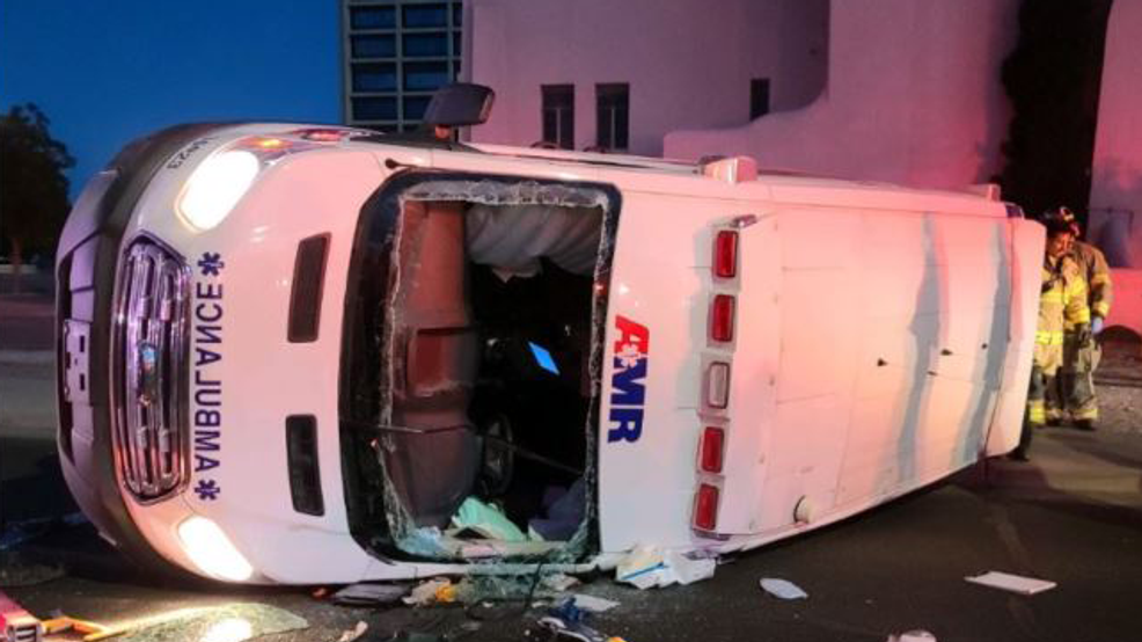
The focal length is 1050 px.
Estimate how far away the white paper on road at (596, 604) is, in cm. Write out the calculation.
Opposite edges: (572, 596), (619, 605)
Real span ≈ 18.4 cm
Span in pixels = sqrt((619 - 572)^2 + (605 - 596)^2) = 48 px
Distance = focal length * real span / span in pixels = 1050 * 18.4 / 48 = 402.5 cm
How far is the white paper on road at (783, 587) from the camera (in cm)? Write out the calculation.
Opposite edges: (759, 582), (807, 597)
Real span ≈ 21.0 cm
Span in pixels = sqrt((807 - 759)^2 + (597 - 582)^2) = 50 px
Distance = focal length * real span / span in pixels = 1050 * 21.0 / 50 = 441.0 cm
